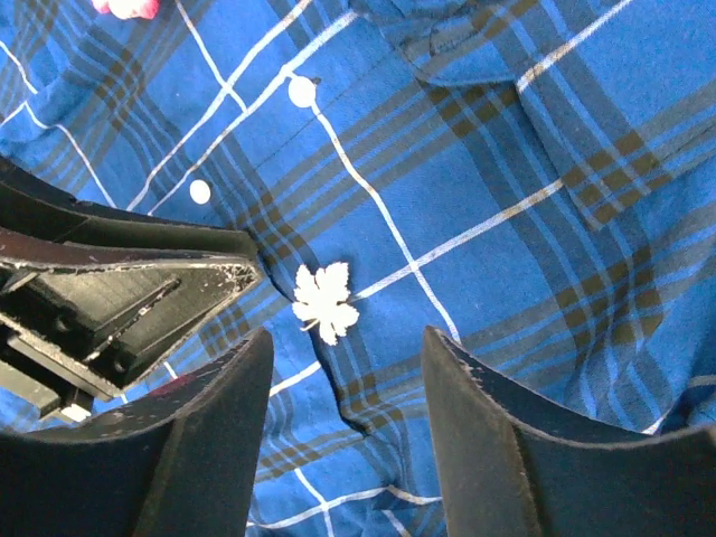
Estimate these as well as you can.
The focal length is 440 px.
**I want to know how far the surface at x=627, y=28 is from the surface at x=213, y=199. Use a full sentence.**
distance from the surface at x=627, y=28 to the surface at x=213, y=199 is roughly 19.3 cm

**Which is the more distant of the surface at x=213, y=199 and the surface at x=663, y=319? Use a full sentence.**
Checking the surface at x=213, y=199 against the surface at x=663, y=319, the farther from the camera turns out to be the surface at x=213, y=199.

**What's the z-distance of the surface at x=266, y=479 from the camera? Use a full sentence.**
Looking through the camera, the surface at x=266, y=479 is about 25.7 cm away.

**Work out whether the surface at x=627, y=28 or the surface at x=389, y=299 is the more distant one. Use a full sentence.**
Between the surface at x=627, y=28 and the surface at x=389, y=299, the one lying at greater depth is the surface at x=389, y=299.

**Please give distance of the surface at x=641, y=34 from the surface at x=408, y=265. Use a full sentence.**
The straight-line distance between the surface at x=641, y=34 and the surface at x=408, y=265 is 11.2 cm.

